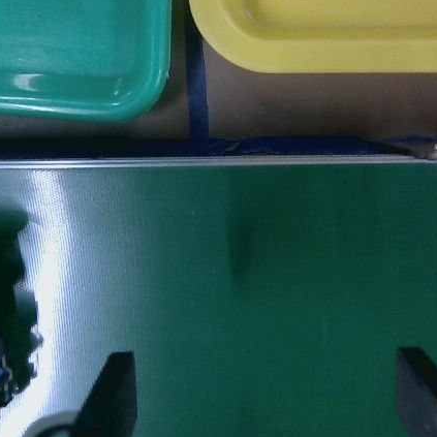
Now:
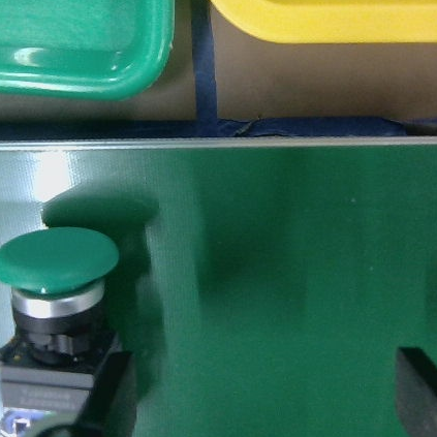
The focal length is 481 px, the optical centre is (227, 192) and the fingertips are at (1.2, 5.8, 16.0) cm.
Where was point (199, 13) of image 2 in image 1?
[193, 46]
